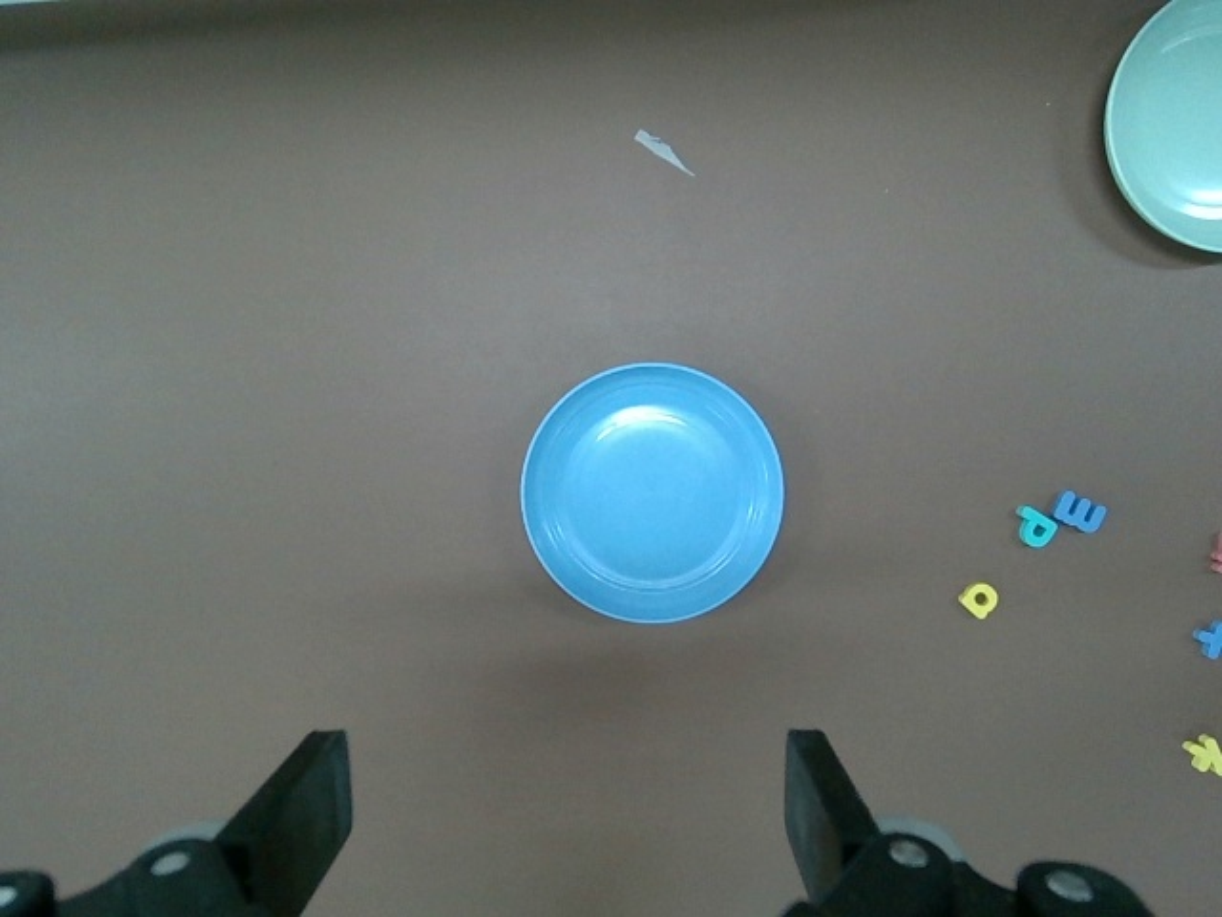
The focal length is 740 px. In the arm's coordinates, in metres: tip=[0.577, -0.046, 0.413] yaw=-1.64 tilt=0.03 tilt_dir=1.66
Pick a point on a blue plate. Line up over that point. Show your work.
Blue plate: at (652, 472)
Where the gripper would land: (619, 498)
Offset right in the picture ≈ 0.026 m
Offset up in the picture ≈ 0.020 m
Picture right, in the arm's axes = (cos(yaw), sin(yaw)) = (cos(-1.64), sin(-1.64)) = (-0.069, -0.998)
Picture up, in the arm's axes = (-sin(yaw), cos(yaw)) = (0.998, -0.069)
Move = offset right × picture right + offset up × picture up = 0.026 × (-0.069, -0.998) + 0.020 × (0.998, -0.069) = (0.018, -0.027) m
Target = tip + move = (0.577, -0.046) + (0.018, -0.027) = (0.595, -0.073) m
Distance to move = √(0.018² + (-0.027)²) = 0.032 m
Lined up to begin with (within 0.02 m)? 0.032 ≥ 0.02, so no
